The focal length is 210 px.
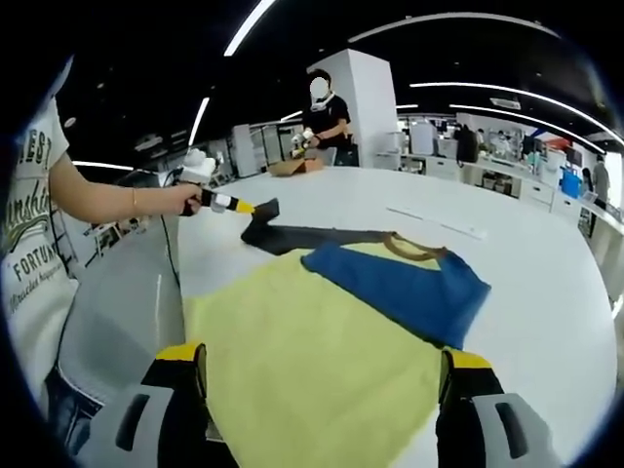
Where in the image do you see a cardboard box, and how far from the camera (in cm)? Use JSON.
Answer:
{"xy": [297, 167], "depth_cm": 133.7}

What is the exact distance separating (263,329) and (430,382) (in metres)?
0.211

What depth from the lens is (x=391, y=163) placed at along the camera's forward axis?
260.4 centimetres

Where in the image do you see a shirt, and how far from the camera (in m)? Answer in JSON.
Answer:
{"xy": [322, 361], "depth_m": 0.205}

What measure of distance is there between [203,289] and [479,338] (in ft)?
1.480

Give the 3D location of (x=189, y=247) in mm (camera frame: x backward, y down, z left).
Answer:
(-535, -18, 396)

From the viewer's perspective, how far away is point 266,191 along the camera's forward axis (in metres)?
1.004

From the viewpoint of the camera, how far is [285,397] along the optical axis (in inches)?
6.66

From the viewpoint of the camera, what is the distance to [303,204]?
708mm

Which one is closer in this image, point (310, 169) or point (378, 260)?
point (378, 260)

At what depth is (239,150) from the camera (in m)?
4.840

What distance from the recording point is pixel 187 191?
324mm

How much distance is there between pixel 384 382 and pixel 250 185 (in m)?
1.397

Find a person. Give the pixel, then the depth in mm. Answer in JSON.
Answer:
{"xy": [327, 122], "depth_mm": 1433}

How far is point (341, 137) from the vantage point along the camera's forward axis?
1520 mm

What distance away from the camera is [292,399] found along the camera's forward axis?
0.547ft

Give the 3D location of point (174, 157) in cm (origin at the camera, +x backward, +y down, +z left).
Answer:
(-418.8, -264.1, 404.3)

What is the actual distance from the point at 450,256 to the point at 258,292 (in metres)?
0.338

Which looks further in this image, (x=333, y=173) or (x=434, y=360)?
(x=333, y=173)

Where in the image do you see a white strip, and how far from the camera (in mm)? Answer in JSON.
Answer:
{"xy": [429, 222], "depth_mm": 467}

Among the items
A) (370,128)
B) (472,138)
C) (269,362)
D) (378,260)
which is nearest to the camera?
(269,362)
